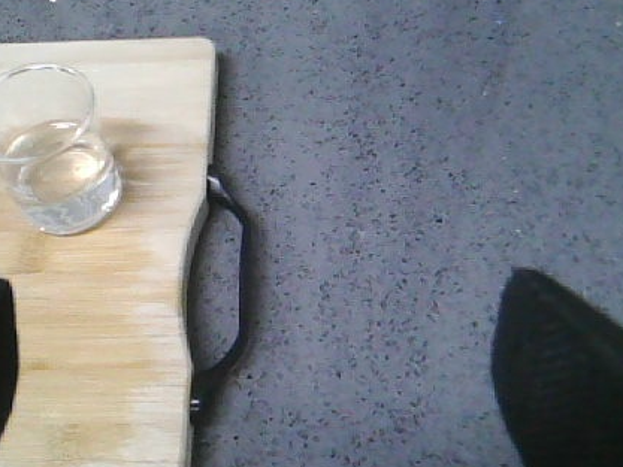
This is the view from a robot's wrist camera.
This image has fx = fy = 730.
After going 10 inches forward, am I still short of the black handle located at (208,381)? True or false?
false
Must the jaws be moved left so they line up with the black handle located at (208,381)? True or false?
true
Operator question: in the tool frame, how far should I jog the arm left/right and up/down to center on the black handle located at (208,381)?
left by 0.8 inches, down by 4.5 inches
